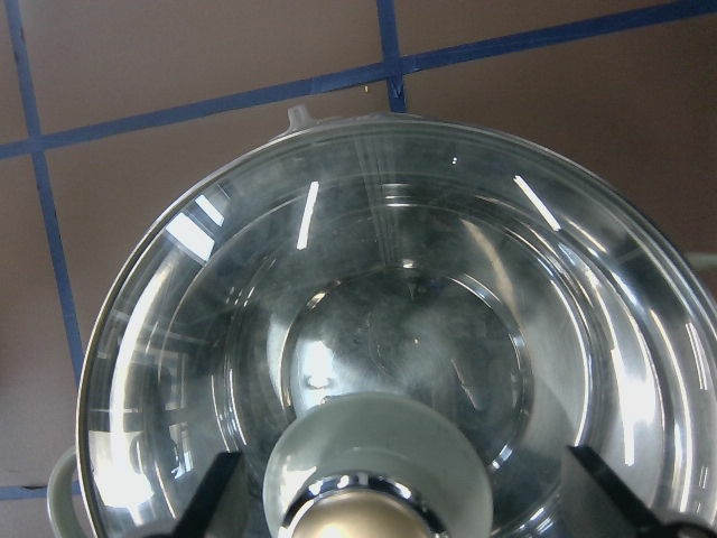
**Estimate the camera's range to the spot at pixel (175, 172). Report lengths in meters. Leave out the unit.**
0.332

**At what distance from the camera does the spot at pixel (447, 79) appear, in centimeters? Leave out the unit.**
30.2

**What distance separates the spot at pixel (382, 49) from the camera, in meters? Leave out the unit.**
0.307

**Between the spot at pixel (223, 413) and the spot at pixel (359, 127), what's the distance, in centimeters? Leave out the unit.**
16.2

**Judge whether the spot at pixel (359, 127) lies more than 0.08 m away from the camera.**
Yes.

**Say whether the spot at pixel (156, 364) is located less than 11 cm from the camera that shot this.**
No.

